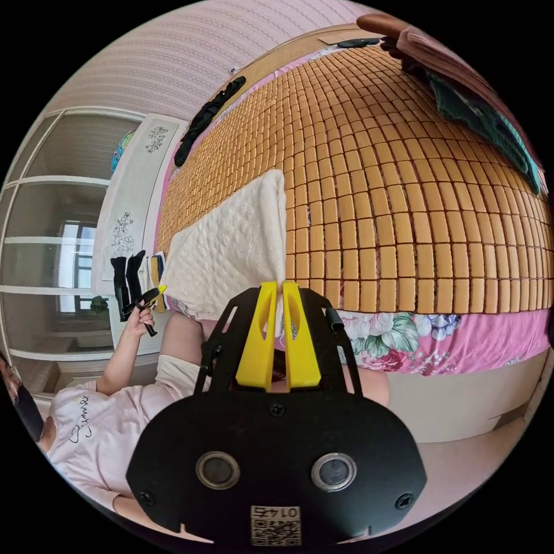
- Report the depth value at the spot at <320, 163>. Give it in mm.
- about 212 millimetres
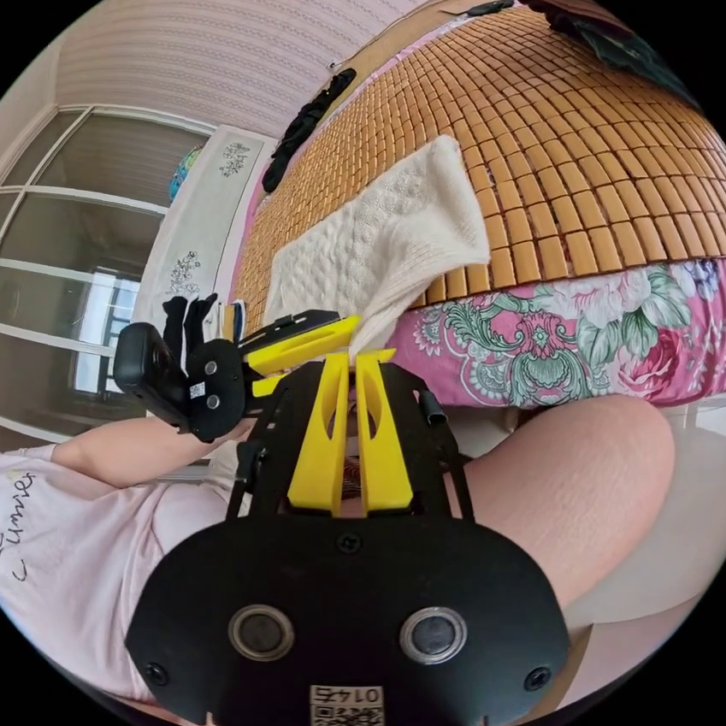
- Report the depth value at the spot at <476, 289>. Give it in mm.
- about 201 millimetres
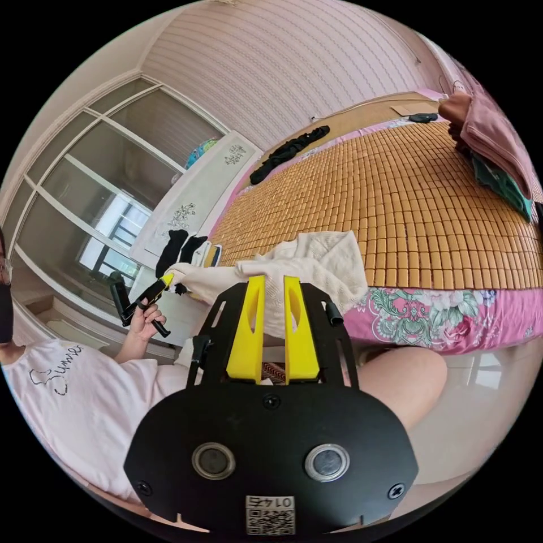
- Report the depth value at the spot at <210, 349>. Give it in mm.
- about 67 millimetres
